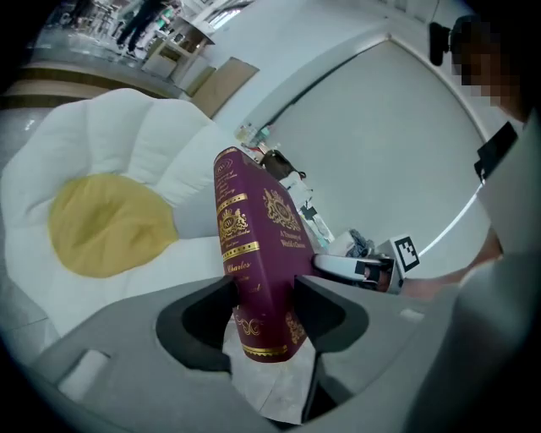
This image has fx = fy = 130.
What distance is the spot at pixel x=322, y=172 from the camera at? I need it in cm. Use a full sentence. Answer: Relative to the camera, the spot at pixel x=322, y=172 sits at a depth of 97 centimetres.
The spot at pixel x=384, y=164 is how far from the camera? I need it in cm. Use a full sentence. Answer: The distance from the camera to the spot at pixel x=384, y=164 is 75 centimetres.
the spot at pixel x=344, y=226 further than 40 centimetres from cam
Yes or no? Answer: yes
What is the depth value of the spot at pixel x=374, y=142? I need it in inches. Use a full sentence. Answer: Along the camera's viewing axis, the spot at pixel x=374, y=142 is 30 inches out.
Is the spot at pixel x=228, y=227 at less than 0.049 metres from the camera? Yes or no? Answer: no
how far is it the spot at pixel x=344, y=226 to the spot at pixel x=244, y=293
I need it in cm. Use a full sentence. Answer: The distance separating the spot at pixel x=344, y=226 and the spot at pixel x=244, y=293 is roughly 104 centimetres.
